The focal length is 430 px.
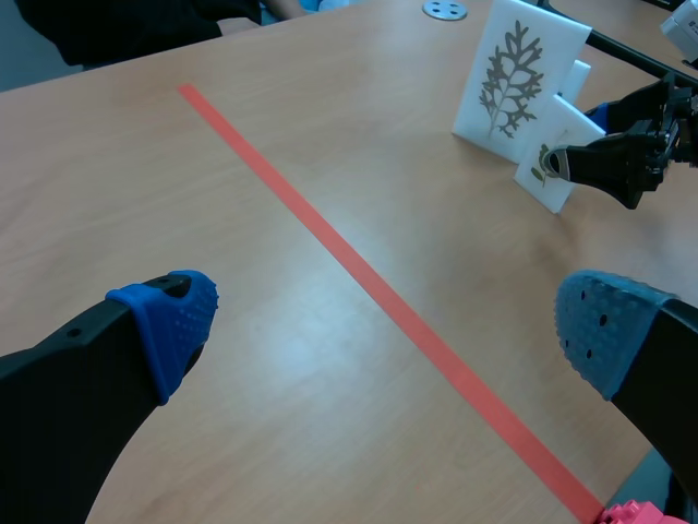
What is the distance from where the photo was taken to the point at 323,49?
55.5cm

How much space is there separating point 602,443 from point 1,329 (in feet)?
1.42

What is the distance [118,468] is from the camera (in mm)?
261

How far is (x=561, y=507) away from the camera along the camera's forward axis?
26.7cm

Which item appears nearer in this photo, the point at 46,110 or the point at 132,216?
the point at 132,216

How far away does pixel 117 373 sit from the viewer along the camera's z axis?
81 mm

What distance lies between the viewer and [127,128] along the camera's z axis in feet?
1.45

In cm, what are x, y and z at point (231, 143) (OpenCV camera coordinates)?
(-12.4, -12.9, 43.8)

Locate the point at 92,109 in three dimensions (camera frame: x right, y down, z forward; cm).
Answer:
(-27.9, -17.2, 45.5)

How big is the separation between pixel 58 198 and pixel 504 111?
1.437 ft

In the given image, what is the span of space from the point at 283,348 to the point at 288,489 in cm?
9.4

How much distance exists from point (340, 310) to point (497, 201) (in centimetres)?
19.6

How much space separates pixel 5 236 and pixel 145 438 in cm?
22.3

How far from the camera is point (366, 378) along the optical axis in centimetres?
30.7

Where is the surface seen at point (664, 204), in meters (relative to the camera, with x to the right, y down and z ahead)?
(0.316, -0.066, 0.430)

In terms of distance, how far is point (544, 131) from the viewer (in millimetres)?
399

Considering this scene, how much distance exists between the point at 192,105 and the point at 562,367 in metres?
0.45

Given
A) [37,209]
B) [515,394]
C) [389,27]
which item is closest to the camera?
[515,394]

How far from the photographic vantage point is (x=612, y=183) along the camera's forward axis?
32.9 cm

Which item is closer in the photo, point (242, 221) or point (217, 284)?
point (217, 284)

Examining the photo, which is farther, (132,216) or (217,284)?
(132,216)

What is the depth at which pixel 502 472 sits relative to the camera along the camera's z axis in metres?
0.28

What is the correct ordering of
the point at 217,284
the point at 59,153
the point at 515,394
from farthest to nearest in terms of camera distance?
1. the point at 59,153
2. the point at 217,284
3. the point at 515,394
